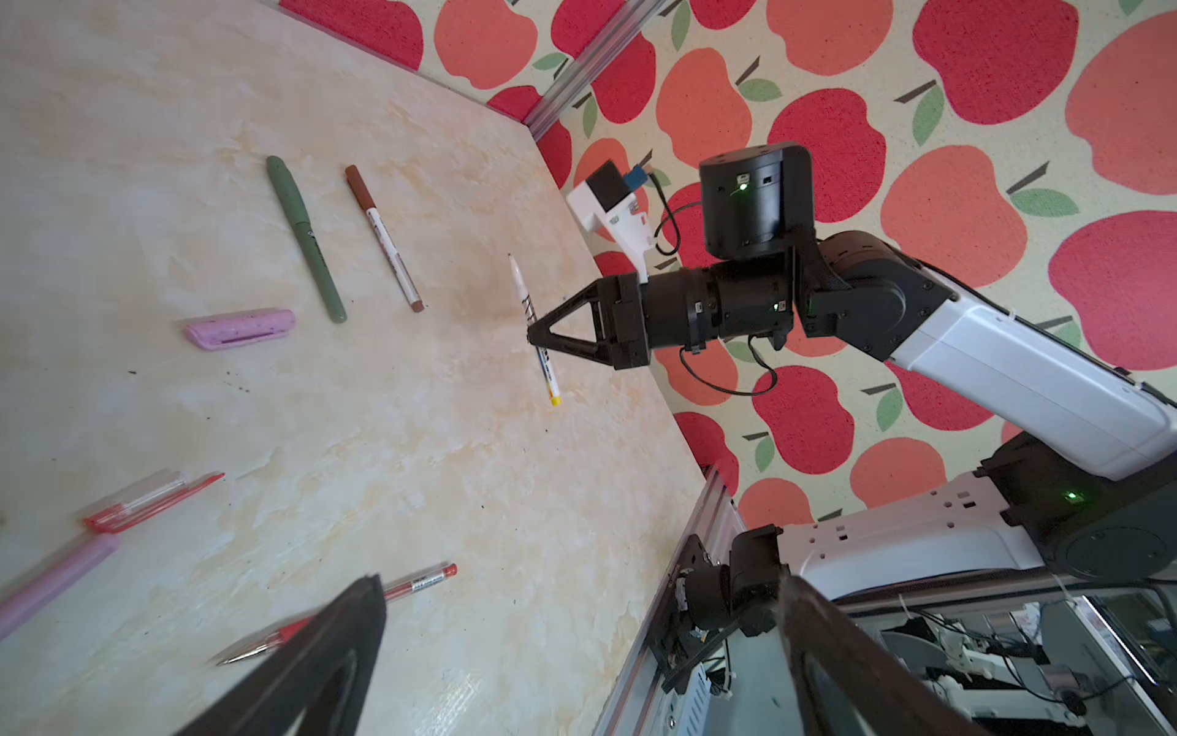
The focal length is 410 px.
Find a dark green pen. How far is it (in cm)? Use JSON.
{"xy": [279, 175], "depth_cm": 33.0}
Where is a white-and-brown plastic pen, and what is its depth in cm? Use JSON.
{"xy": [357, 185], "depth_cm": 38.8}
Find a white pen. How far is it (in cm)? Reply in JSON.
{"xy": [521, 287], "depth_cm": 42.7}
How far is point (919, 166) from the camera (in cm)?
58.4
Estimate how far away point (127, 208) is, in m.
0.253
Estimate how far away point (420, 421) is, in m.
0.348
